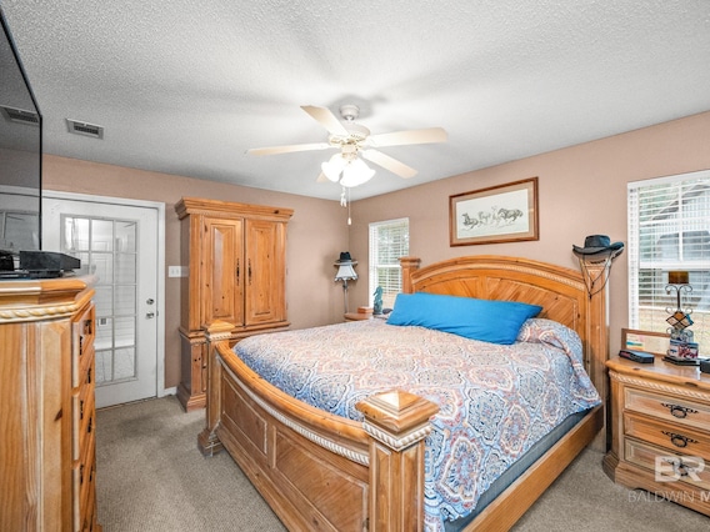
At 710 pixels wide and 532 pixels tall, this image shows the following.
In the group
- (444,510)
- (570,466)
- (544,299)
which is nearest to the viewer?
(444,510)

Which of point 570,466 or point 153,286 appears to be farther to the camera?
point 153,286

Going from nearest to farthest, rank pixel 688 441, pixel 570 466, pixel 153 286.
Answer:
pixel 688 441 < pixel 570 466 < pixel 153 286

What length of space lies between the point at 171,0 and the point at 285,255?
302cm

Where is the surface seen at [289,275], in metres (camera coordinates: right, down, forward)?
(-0.88, 0.13, 4.62)

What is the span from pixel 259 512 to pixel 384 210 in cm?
360

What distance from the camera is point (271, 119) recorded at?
7.70 ft

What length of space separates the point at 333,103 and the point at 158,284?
9.37 ft

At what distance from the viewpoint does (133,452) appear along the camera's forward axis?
261cm

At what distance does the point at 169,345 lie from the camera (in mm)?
3821

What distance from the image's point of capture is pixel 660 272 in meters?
2.36

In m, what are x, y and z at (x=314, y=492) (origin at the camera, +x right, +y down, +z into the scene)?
(-0.18, 1.03, 1.54)

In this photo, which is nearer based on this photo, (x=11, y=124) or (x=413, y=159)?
(x=11, y=124)

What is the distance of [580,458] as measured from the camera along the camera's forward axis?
2371 mm

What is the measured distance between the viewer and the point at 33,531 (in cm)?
86

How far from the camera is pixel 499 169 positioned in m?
3.31

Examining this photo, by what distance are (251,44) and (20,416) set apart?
5.28 feet

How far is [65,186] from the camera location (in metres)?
3.29

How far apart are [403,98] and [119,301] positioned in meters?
3.40

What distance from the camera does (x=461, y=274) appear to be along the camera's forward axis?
353cm

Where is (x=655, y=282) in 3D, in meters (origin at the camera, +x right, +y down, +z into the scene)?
(2.22, 0.12, 2.38)

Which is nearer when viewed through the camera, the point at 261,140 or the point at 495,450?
the point at 495,450

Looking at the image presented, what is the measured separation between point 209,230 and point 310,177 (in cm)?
123
